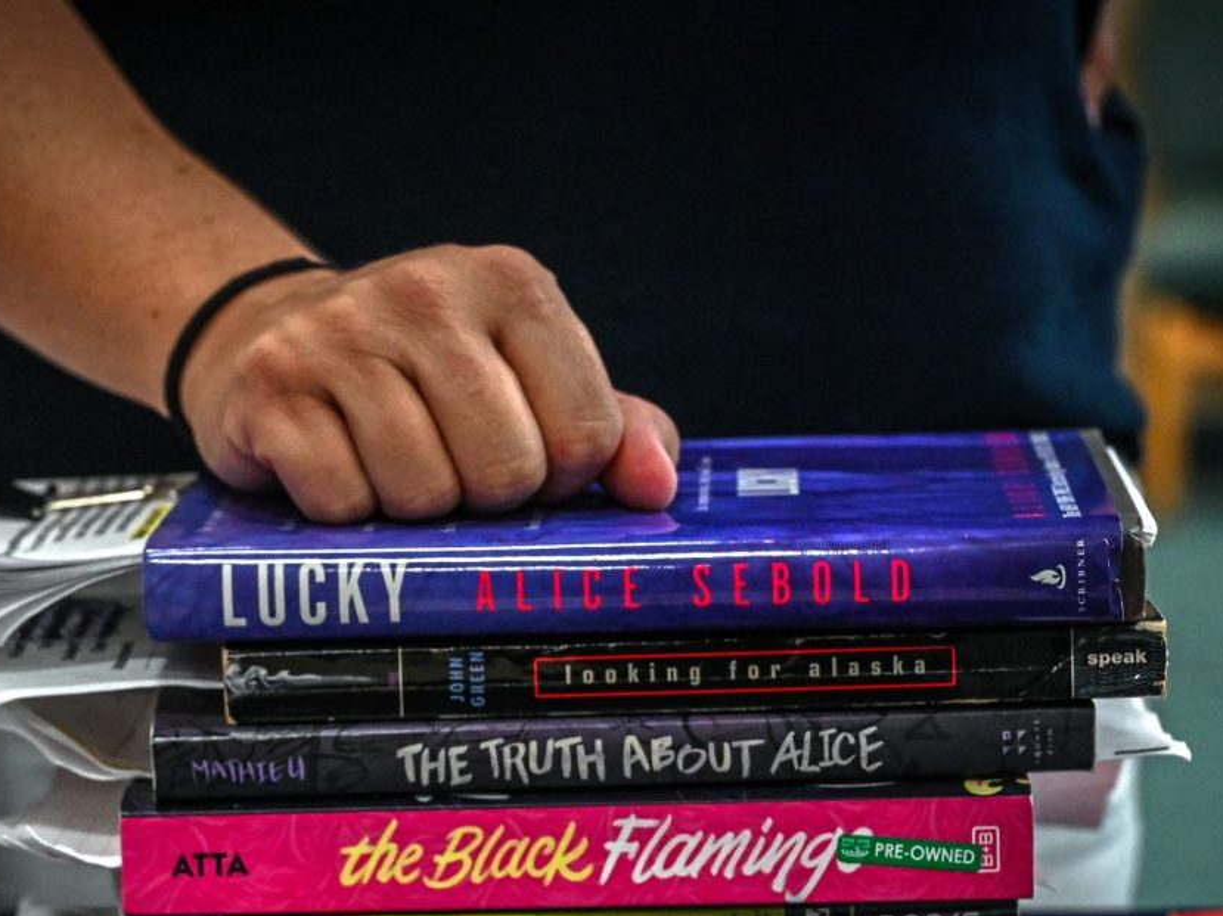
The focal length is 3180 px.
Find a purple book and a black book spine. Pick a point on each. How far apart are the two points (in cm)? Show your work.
Purple book: at (689, 549), depth ≈ 70.0 cm
Black book spine: at (604, 747), depth ≈ 71.2 cm
Gap in the image plane ≈ 4.8 cm
Depth gap = 71.2 − 70.0 = 1.2 cm
Straight-line distance = √(gap in the image plane² + depth gap²) = √(4.8² + 1.2²) = 4.9 cm
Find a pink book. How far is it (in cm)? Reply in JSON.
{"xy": [580, 850], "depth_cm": 71.5}
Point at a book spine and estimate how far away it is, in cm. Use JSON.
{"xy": [639, 586], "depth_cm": 69.9}
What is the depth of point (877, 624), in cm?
70.2
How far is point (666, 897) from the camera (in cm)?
71.8
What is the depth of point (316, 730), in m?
0.713
